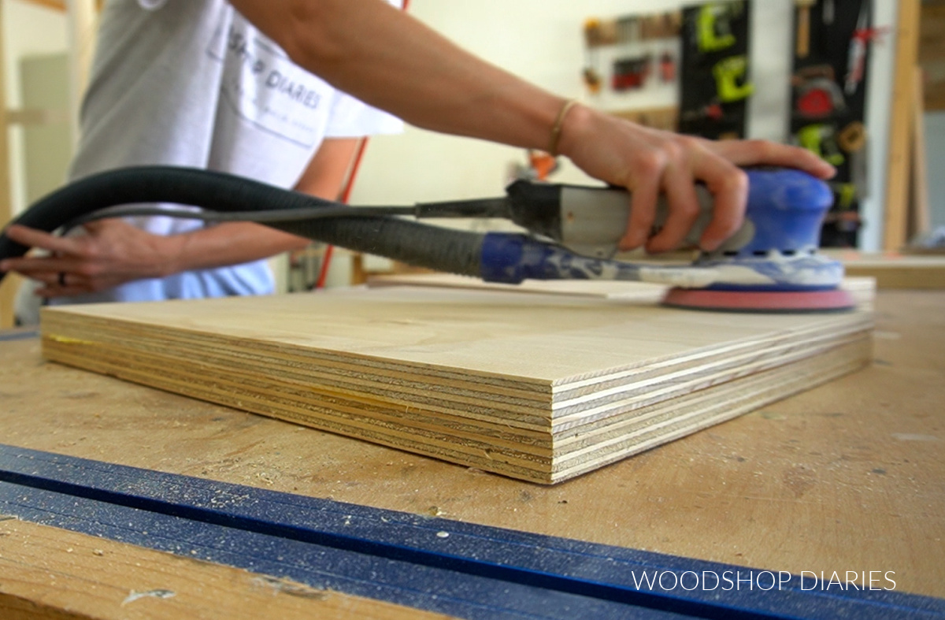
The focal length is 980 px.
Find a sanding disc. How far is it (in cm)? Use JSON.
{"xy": [759, 299], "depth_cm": 76.2}
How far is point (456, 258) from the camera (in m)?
0.74
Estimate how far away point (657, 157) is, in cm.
70.7
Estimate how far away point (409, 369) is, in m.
0.50
